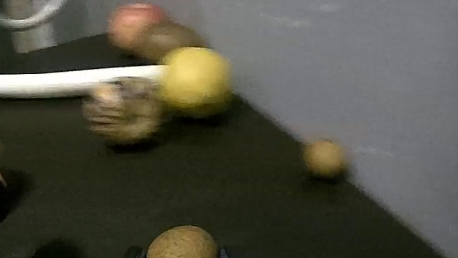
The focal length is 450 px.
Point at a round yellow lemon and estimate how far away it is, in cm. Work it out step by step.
Position in the image: (195, 81)
Endpoints: (160, 80), (229, 83)
Span in the image = √((229 - 160)² + (83 - 80)²) = 69 px
Real span ≈ 5.2 cm
Depth = focal length × real span / span in the image = 450 × 5.2 / 69 = 33.9 cm
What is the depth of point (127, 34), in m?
0.445
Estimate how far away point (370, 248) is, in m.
0.225
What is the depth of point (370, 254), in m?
0.222
